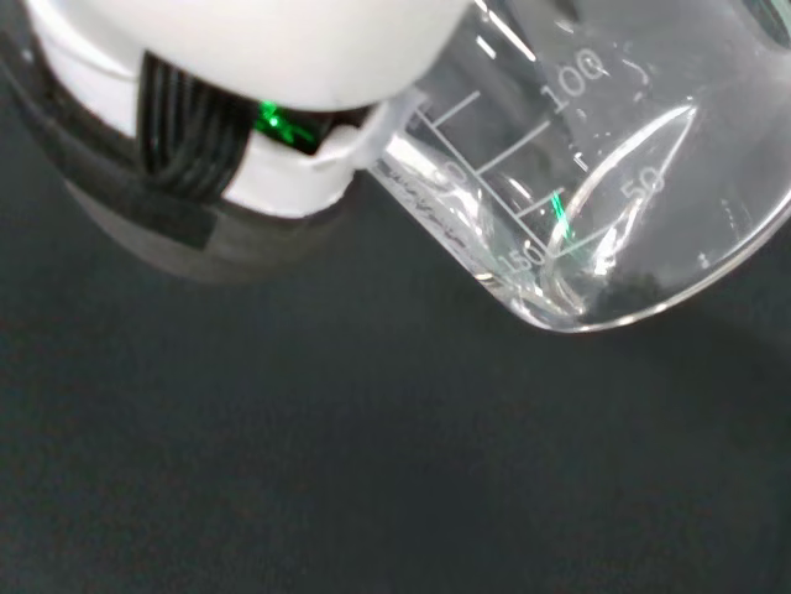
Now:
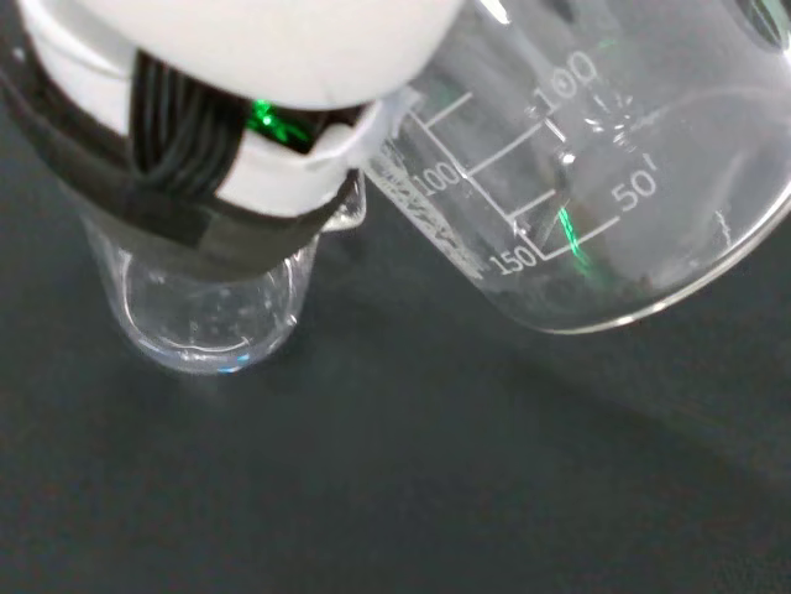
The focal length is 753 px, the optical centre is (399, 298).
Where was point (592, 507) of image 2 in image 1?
[585, 369]
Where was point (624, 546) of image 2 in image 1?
[619, 409]
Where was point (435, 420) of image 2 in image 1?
[413, 275]
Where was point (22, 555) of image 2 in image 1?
out of view
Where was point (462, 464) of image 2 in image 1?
[442, 322]
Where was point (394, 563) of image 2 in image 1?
[366, 424]
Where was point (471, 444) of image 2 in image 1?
[452, 302]
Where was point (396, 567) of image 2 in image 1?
[367, 428]
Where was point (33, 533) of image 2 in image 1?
out of view
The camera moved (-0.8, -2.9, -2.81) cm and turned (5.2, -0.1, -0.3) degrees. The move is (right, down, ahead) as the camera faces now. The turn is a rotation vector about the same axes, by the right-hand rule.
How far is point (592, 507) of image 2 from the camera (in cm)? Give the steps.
Match in image 1: (585, 369)
Lens distortion: small
Corrected for the turn = (585, 369) rotated by (-5.2, 0.1, 0.3) degrees = (588, 440)
Parallax in y = 440 - 507 = -67 px
Pixels from centre = 440 - 298 = 142 px
Depth = (focal length * move down - pixels from centre * move ahead) / parallax = (753 * (-2.9) - 142 * (-2.81)) / (-67) = (-2183.7 - (-399.02)) / (-67) = -1784.68 / (-67) = 26.6 cm
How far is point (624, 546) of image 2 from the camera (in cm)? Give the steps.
Match in image 1: (619, 409)
Lens distortion: small
Corrected for the turn = (619, 409) rotated by (-5.2, 0.1, 0.3) degrees = (624, 481)
Parallax in y = 481 - 546 = -65 px
Pixels from centre = 481 - 298 = 183 px
Depth = (focal length * move down - pixels from centre * move ahead) / parallax = (753 * (-2.9) - 183 * (-2.81)) / (-65) = (-2183.7 - (-514.23)) / (-65) = -1669.47 / (-65) = 25.7 cm
